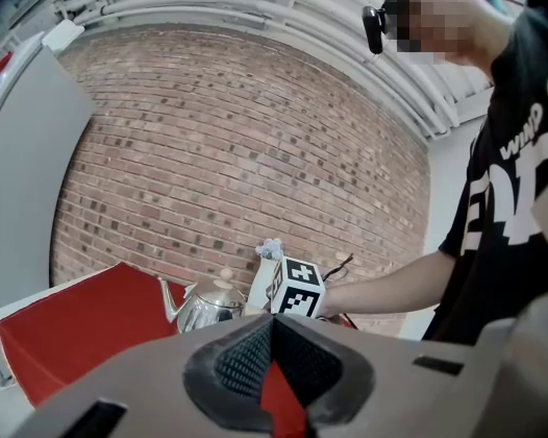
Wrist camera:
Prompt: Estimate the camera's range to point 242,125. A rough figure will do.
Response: 77 cm

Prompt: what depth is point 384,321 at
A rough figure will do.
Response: 98 cm

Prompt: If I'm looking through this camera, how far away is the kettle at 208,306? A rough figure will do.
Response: 22 cm

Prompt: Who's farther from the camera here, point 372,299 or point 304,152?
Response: point 304,152

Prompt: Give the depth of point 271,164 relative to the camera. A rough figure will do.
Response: 80 cm

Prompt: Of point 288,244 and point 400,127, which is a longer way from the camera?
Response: point 400,127

